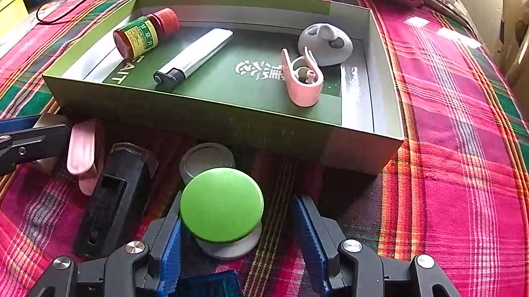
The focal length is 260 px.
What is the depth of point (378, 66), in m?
0.161
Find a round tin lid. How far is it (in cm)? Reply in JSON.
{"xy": [204, 157], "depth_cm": 12.7}
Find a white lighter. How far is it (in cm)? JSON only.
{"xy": [196, 56], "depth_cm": 18.9}
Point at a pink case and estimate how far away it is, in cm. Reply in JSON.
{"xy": [81, 149], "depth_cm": 12.6}
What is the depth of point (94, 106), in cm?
15.7
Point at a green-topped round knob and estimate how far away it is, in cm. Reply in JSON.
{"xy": [221, 209], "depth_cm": 9.7}
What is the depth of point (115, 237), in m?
0.101
